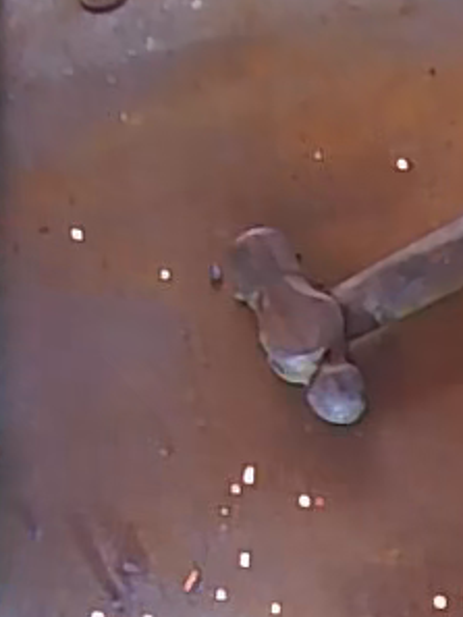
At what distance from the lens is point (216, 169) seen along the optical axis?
1.764 ft

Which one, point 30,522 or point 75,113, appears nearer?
point 30,522

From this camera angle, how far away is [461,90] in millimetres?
544

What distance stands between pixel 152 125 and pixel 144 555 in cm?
21.3

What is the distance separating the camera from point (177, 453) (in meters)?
0.465

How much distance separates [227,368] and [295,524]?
0.077 meters

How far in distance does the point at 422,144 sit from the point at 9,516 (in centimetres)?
24.4

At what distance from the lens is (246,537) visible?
43.8 centimetres

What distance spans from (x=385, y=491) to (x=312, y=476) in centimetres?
2.9

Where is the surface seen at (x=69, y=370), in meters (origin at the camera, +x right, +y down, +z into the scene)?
(-0.068, 0.026, 0.498)

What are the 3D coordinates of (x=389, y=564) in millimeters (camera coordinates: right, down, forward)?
(58, 93, 424)

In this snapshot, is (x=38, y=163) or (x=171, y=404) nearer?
(x=171, y=404)

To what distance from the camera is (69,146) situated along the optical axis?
562 millimetres

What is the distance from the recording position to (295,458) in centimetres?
45.4

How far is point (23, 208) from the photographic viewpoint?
0.546m

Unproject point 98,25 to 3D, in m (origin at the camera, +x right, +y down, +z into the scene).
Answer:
(-0.068, -0.146, 0.600)

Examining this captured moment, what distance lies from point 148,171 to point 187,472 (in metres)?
0.155

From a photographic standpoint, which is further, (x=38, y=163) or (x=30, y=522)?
(x=38, y=163)

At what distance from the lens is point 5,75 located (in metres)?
0.596

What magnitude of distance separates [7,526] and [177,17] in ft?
0.893

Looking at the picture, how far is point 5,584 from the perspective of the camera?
447 mm
